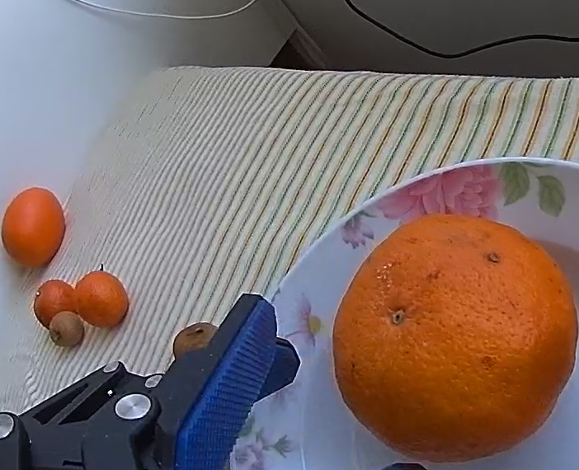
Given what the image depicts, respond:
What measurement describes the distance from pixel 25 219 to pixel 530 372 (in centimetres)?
44.6

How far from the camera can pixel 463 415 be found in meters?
0.109

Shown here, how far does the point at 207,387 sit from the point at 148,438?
1.5cm

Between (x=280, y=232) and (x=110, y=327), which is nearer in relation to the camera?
(x=280, y=232)

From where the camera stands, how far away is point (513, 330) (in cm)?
10.9

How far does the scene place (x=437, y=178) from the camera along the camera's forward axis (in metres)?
0.179

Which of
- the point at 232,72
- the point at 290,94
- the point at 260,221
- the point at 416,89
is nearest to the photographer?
the point at 416,89

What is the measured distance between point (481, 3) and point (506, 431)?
42.1cm

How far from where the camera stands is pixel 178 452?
0.254 ft

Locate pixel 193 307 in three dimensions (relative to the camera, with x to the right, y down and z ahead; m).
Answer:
(-0.056, 0.041, 0.287)

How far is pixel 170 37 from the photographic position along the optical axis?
1.751ft

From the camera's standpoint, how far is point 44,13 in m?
0.437

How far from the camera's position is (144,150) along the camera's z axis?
42.5cm

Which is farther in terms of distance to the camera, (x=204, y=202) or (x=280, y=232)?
(x=204, y=202)

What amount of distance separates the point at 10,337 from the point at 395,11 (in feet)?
1.703

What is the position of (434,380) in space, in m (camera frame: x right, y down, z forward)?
(0.032, 0.034, 0.111)

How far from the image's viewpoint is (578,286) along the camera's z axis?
0.146m

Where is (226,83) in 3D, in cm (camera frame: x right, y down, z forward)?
(-5.3, -11.6, 38.8)

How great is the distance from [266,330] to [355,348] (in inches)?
0.98

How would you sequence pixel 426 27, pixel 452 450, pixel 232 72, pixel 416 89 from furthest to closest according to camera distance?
1. pixel 426 27
2. pixel 232 72
3. pixel 416 89
4. pixel 452 450

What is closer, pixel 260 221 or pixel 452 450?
pixel 452 450

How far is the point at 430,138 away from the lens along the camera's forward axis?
23.4 cm

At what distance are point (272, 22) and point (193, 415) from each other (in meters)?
0.610
